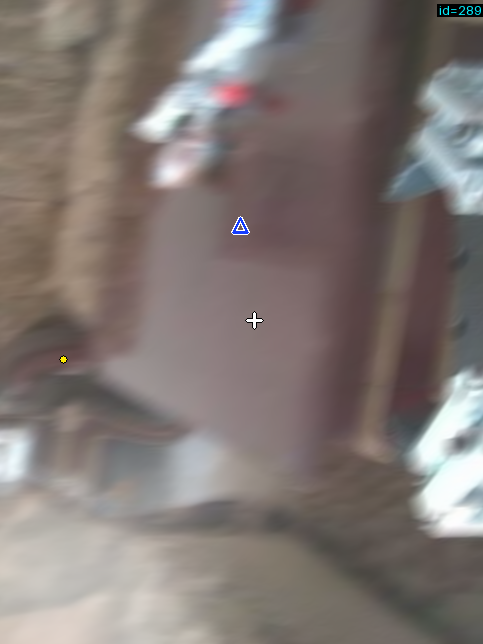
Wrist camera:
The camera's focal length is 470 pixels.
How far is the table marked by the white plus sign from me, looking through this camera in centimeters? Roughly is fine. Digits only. 61
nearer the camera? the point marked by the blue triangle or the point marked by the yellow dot point marked by the blue triangle
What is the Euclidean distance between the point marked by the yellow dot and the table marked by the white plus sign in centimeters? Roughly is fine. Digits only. 112
